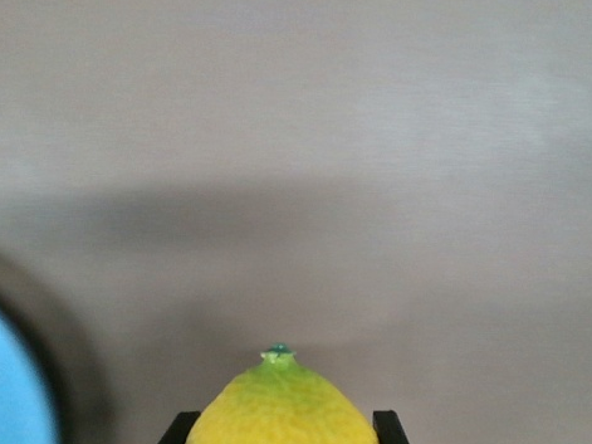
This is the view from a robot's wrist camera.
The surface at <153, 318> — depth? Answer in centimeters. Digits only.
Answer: 24.1
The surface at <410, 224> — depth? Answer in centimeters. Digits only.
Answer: 23.0
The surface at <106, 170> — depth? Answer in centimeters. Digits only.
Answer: 23.5
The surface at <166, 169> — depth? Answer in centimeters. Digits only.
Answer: 23.3
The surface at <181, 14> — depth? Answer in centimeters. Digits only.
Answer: 22.6
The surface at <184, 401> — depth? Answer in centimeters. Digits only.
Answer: 24.6
